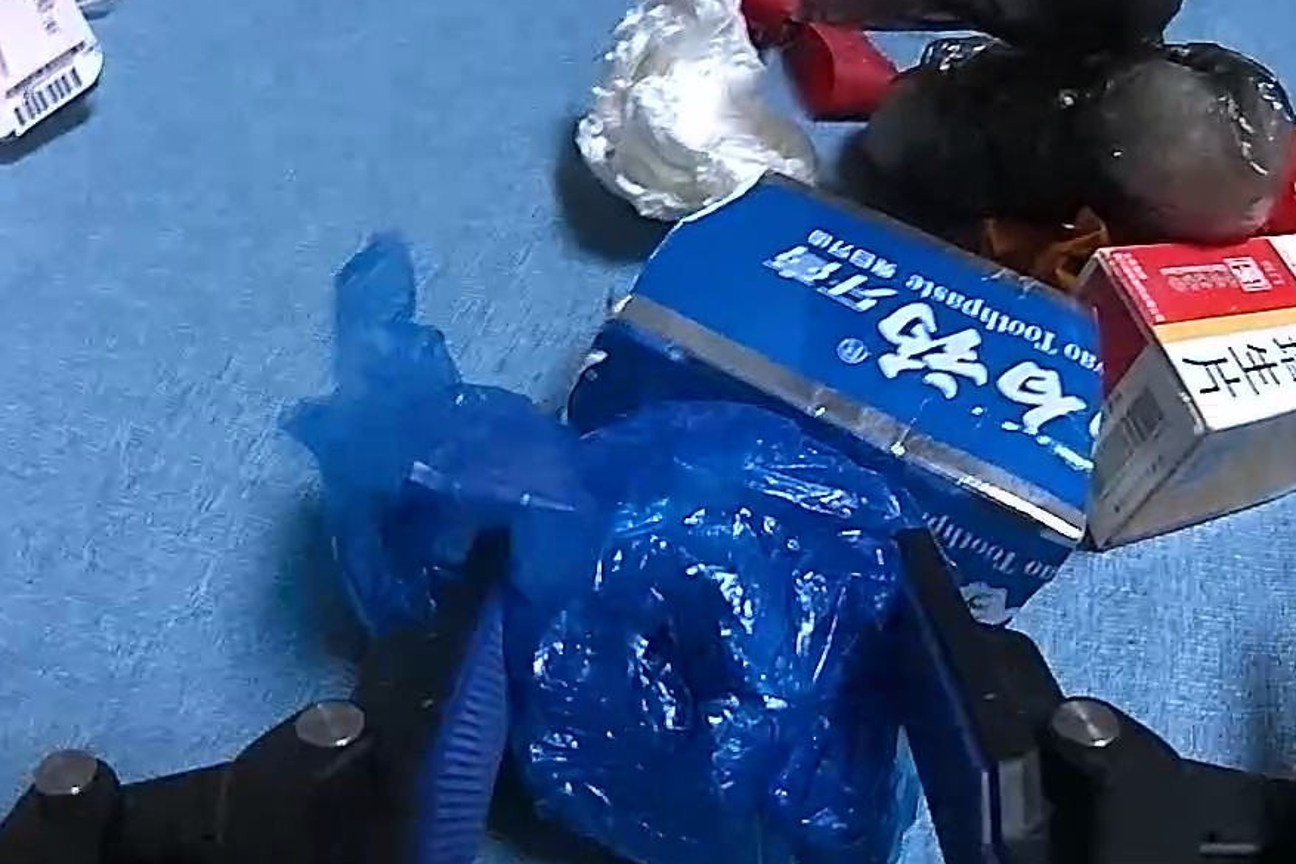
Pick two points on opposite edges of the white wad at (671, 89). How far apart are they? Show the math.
True size: about 5.1 cm
Endpoints: (579, 129), (759, 52)
Apparent size = sqrt((759 - 579)^2 + (129 - 52)^2) = 196 px
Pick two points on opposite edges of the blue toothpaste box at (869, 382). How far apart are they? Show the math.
True size: about 9.3 cm
Endpoints: (639, 273), (1094, 489)
Apparent size = sqrt((1094 - 639)^2 + (489 - 273)^2) = 504 px
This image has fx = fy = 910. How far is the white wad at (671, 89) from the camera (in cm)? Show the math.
Depth = focal length * true size / apparent size = 910 * 5.1 / 196 = 23.7 cm
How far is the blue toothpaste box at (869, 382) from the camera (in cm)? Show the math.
Depth = focal length * true size / apparent size = 910 * 9.3 / 504 = 16.8 cm
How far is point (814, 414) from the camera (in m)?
0.153
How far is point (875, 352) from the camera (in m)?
0.163
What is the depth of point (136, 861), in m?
0.059
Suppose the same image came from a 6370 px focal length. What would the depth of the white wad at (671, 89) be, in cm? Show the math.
Depth = focal length * true size / apparent size = 6370 * 5.1 / 196 = 165.7 cm
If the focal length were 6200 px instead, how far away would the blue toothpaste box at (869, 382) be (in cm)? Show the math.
Depth = focal length * true size / apparent size = 6200 * 9.3 / 504 = 114.4 cm
